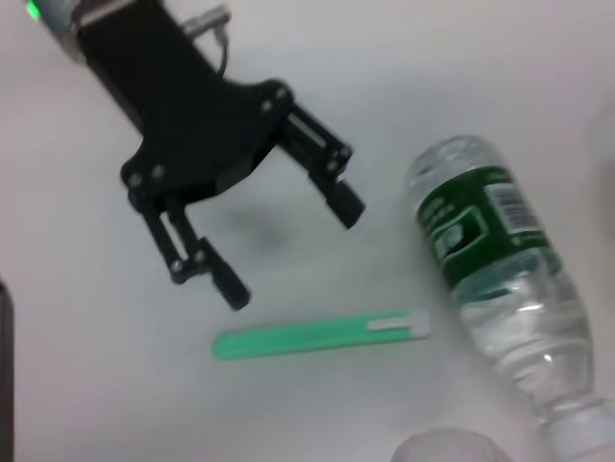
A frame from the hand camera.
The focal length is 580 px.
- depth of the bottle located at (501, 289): 29 centimetres
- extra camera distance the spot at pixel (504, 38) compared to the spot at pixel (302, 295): 8 centimetres
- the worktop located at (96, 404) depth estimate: 34 centimetres
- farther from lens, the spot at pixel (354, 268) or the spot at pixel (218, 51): The spot at pixel (218, 51)
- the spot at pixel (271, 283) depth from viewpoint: 37 centimetres
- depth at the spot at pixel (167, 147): 25 centimetres
